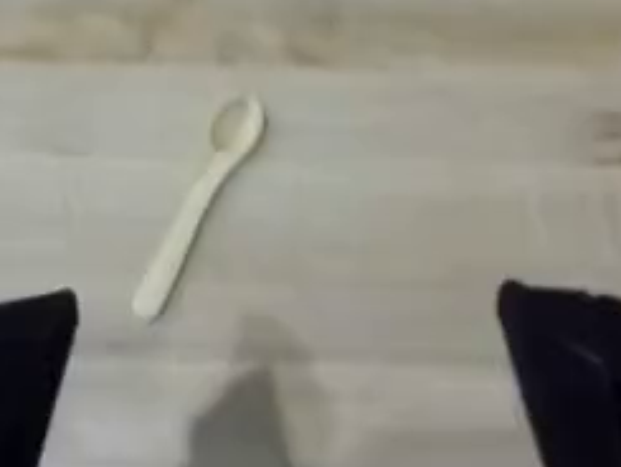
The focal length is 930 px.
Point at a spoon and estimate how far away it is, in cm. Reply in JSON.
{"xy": [236, 120], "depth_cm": 42.0}
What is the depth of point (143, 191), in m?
0.41
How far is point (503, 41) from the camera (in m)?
0.43
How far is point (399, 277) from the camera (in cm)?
39.9
